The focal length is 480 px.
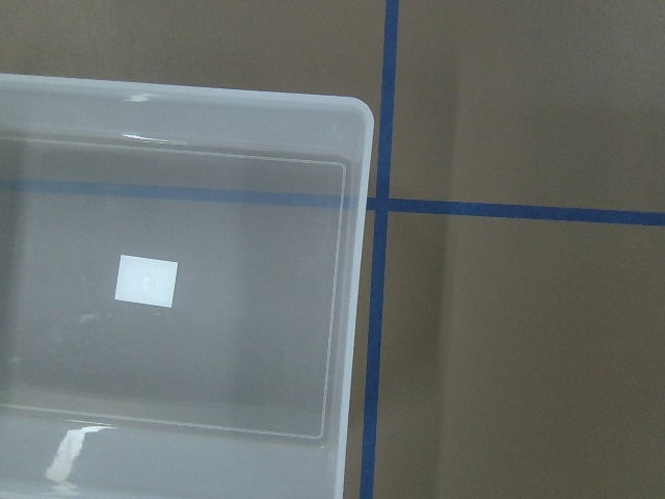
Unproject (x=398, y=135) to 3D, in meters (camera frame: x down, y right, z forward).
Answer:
(-0.090, 0.050, 0.371)

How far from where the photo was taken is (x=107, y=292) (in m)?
0.375

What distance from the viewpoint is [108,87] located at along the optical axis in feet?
0.897

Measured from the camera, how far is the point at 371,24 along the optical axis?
37.4 centimetres

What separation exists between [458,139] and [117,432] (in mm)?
345

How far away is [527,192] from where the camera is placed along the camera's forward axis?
366 millimetres

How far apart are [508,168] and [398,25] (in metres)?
0.139

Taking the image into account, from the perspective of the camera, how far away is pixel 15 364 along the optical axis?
376mm

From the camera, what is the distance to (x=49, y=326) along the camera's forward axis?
376mm

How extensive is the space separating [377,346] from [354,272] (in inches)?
4.57

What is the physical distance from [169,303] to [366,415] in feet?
0.568

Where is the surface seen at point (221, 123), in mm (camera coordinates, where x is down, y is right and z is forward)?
(-87, -75, 326)

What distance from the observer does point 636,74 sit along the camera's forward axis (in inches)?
14.40

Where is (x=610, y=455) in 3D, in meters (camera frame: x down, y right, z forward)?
(0.152, 0.207, 0.359)

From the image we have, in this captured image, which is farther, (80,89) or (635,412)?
(635,412)

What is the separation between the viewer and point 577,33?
1.208 ft

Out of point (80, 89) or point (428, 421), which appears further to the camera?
point (428, 421)

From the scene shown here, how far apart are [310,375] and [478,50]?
280mm

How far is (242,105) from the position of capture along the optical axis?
0.927 feet

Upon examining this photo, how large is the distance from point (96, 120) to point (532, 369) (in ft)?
1.206
